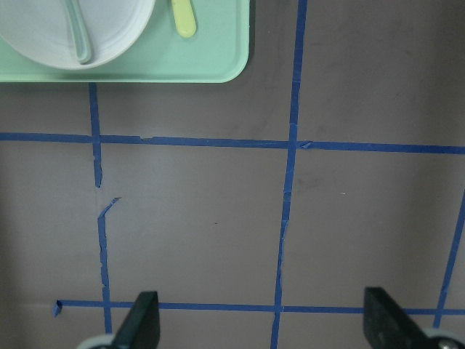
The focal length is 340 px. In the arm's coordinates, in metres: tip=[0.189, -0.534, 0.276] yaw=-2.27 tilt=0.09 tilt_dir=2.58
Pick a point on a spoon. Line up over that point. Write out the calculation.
Spoon: pixel (80, 33)
Spot straight below the gripper: (241, 178)
Offset right in the picture ~ -0.181 m
Offset up in the picture ~ 0.177 m
Picture right, in the arm's axes = (cos(yaw), sin(yaw)) = (cos(-2.27), sin(-2.27)) = (-0.644, -0.765)
Picture up, in the arm's axes = (-sin(yaw), cos(yaw)) = (0.765, -0.644)
Move = offset right * picture right + offset up * picture up = -0.181 * (-0.644, -0.765) + 0.177 * (0.765, -0.644) = (0.252, 0.024) m
New position = tip + move = (0.189, -0.534) + (0.252, 0.024) = (0.441, -0.510) m
Distance to move = sqrt(0.252**2 + 0.024**2) = 0.253 m
Lined up before moving (within 0.02 m)? 0.253 >= 0.02, so no
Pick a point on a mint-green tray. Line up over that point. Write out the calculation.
Mint-green tray: pixel (213, 56)
Spot straight below the gripper: (241, 178)
Offset right in the picture ~ -0.030 m
Offset up in the picture ~ 0.147 m
Picture right, in the arm's axes = (cos(yaw), sin(yaw)) = (cos(-2.27), sin(-2.27)) = (-0.644, -0.765)
Picture up, in the arm's axes = (-sin(yaw), cos(yaw)) = (0.765, -0.644)
Move = offset right * picture right + offset up * picture up = -0.030 * (-0.644, -0.765) + 0.147 * (0.765, -0.644) = (0.132, -0.072) m
New position = tip + move = (0.189, -0.534) + (0.132, -0.072) = (0.321, -0.606) m
Distance to move = sqrt(0.132**2 + (-0.072)**2) = 0.150 m
Lined up before moving (within 0.02 m)? 0.150 >= 0.02, so no
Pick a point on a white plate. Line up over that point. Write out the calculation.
White plate: pixel (34, 25)
Spot straight below the gripper: (241, 178)
Offset right in the picture ~ -0.232 m
Offset up in the picture ~ 0.186 m
Picture right, in the arm's axes = (cos(yaw), sin(yaw)) = (cos(-2.27), sin(-2.27)) = (-0.644, -0.765)
Picture up, in the arm's axes = (-sin(yaw), cos(yaw)) = (0.765, -0.644)
Move = offset right * picture right + offset up * picture up = -0.232 * (-0.644, -0.765) + 0.186 * (0.765, -0.644) = (0.292, 0.058) m
New position = tip + move = (0.189, -0.534) + (0.292, 0.058) = (0.481, -0.476) m
Distance to move = sqrt(0.292**2 + 0.058**2) = 0.298 m
Lined up before moving (within 0.02 m)? 0.298 >= 0.02, so no
